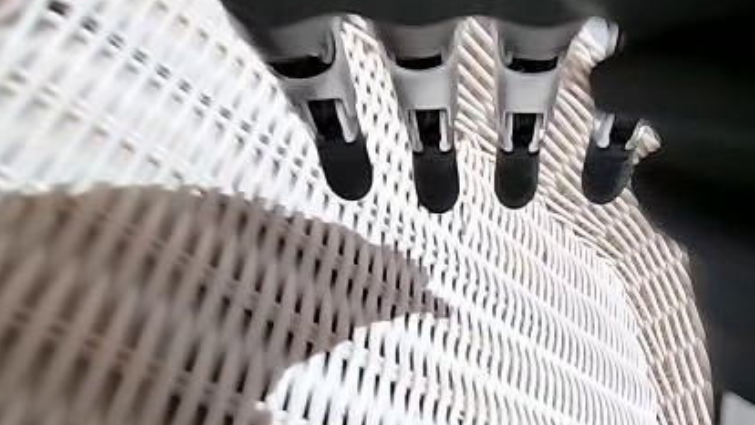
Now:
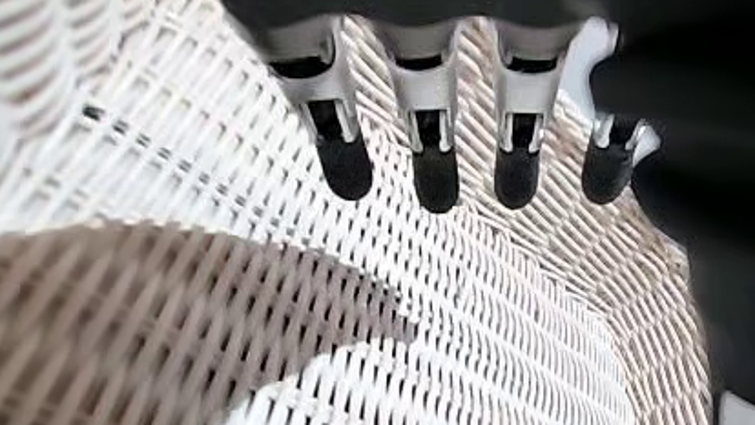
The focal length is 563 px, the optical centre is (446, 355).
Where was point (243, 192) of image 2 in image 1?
[228, 105]
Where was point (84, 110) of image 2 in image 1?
[50, 4]
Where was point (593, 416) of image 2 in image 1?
[606, 361]
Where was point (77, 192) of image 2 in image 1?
[45, 90]
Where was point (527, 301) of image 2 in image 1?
[535, 243]
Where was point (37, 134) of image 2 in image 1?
out of view
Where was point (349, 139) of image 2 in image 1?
on the gripper
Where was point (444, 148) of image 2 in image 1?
on the gripper
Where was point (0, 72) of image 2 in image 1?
out of view
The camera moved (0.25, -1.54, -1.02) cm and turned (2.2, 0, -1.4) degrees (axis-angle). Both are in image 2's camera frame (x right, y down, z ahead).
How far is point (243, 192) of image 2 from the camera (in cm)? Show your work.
Match in image 1: (228, 105)
Lens distortion: small
Corrected for the turn = (228, 105) rotated by (-2.2, 0, 1.4) degrees = (237, 125)
Parallax in y = 125 − 192 = -67 px
Pixels from centre = 125 − 355 = -230 px
Depth = (focal length × move down − pixels from centre × move ahead) ÷ parallax = (563 × (-1.54) − (-230) × (-1.02)) ÷ (-67) = (-867.02 − 234.6) ÷ (-67) = -1101.62 ÷ (-67) = 16.4 cm
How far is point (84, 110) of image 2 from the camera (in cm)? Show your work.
Match in image 1: (50, 4)
Lens distortion: small
Corrected for the turn = (50, 4) rotated by (-2.2, 0, 1.4) degrees = (67, 24)
Parallax in y = 24 − 110 = -86 px
Pixels from centre = 24 − 355 = -331 px
Depth = (focal length × move down − pixels from centre × move ahead) ÷ parallax = (563 × (-1.54) − (-331) × (-1.02)) ÷ (-86) = (-867.02 − 337.62) ÷ (-86) = -1204.64 ÷ (-86) = 14.0 cm
